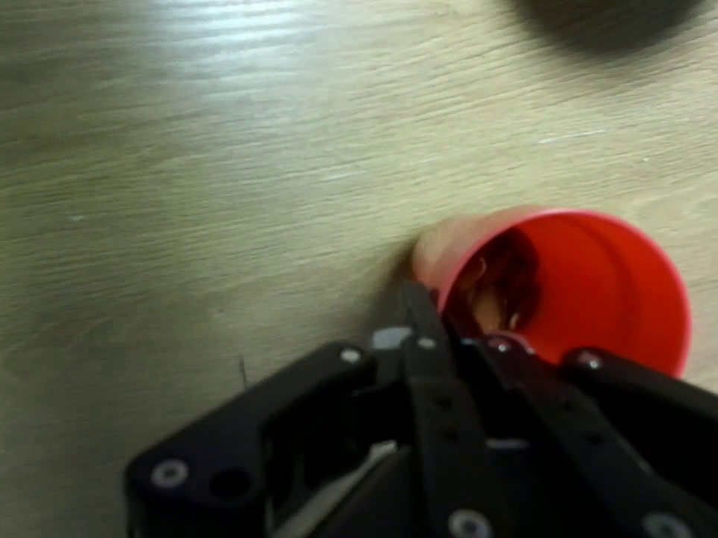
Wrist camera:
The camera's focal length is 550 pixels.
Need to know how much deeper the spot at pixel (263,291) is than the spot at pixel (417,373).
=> My estimate is 14.8 cm.
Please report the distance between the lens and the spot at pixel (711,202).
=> I'd estimate 34.9 cm.
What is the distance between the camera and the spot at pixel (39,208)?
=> Around 22.3 cm.
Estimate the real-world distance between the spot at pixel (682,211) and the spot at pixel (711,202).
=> The distance is about 2.2 cm.
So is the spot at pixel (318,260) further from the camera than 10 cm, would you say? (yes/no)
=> yes
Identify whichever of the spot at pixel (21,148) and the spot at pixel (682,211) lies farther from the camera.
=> The more distant is the spot at pixel (682,211).
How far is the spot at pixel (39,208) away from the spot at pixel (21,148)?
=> Around 2.5 cm.
